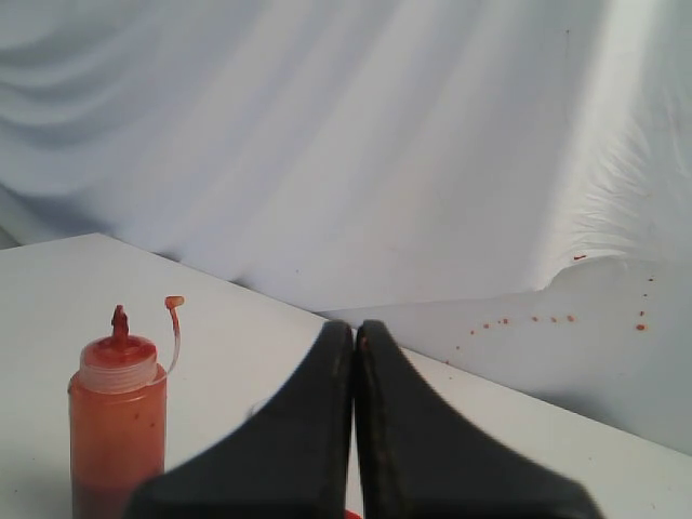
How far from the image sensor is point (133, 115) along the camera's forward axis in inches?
41.06

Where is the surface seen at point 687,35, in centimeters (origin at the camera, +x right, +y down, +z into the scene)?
(36.4, -21.7, 57.2)

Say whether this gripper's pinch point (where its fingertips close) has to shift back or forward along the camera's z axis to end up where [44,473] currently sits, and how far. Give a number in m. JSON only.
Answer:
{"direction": "forward", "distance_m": 0.383}

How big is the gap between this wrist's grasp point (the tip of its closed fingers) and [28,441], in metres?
0.555

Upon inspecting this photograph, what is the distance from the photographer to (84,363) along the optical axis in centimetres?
38.9

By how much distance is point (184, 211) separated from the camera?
1.031 meters

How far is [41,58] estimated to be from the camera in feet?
3.753

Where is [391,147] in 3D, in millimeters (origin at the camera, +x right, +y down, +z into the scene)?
(68, -132, 774)

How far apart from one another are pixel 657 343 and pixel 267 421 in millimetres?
717

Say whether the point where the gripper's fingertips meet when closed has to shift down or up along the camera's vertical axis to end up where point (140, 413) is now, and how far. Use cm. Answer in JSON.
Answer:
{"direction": "down", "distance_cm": 9.6}

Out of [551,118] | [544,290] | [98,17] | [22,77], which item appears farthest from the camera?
[22,77]

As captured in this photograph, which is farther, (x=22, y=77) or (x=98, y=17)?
(x=22, y=77)

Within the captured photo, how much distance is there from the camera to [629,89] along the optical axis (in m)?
0.605

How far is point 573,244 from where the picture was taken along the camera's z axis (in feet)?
2.128

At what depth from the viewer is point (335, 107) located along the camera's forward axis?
0.810 m

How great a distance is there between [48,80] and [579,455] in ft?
3.935

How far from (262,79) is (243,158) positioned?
138mm

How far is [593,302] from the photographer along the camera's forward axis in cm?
68.7

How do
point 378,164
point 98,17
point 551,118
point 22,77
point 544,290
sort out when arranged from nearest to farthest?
point 551,118, point 544,290, point 378,164, point 98,17, point 22,77

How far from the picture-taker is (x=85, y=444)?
399 millimetres

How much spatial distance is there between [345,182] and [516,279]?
0.293 m

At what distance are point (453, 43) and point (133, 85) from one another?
25.08 inches

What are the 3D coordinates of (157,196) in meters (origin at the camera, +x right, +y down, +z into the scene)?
(-0.372, -0.083, 1.059)

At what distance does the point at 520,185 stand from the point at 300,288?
41.7cm

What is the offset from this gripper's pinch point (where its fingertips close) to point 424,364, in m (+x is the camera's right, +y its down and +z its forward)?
(0.116, 0.154, 0.672)

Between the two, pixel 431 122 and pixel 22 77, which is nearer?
pixel 431 122

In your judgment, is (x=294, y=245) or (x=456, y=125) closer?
(x=456, y=125)
